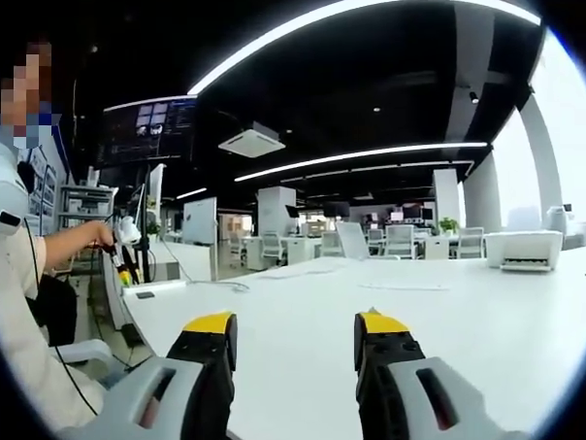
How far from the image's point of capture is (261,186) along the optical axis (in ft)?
17.66

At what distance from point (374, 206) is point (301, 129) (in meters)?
2.96

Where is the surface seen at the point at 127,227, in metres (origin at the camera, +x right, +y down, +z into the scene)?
(-0.480, 0.021, 0.450)

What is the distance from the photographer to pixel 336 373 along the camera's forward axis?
20.0cm

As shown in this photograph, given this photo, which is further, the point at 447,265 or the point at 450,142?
the point at 450,142

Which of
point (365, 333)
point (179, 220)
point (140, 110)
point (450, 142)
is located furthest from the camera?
point (179, 220)

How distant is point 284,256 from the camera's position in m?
4.17

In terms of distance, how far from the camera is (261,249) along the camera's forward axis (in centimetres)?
440.1

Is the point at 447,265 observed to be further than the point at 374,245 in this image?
No

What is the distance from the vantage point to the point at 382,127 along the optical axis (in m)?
3.25

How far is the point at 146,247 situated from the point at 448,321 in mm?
1206

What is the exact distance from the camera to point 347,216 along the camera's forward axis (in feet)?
14.79

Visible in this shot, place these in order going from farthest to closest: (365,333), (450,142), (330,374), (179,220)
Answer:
(179,220), (450,142), (330,374), (365,333)

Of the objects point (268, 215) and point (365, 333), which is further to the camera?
point (268, 215)

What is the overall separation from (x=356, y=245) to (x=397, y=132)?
2954 mm

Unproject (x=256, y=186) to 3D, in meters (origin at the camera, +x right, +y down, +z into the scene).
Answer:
(-0.954, -0.866, 5.262)

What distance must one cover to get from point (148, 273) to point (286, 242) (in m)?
3.36

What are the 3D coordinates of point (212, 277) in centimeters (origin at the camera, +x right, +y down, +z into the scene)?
(-99.6, 70.9, 233.7)

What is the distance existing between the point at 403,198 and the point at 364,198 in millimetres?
1107

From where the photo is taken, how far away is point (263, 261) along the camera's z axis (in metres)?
4.40

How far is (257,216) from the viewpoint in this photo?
523.9cm

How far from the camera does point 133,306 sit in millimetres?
347

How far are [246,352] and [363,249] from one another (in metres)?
1.62
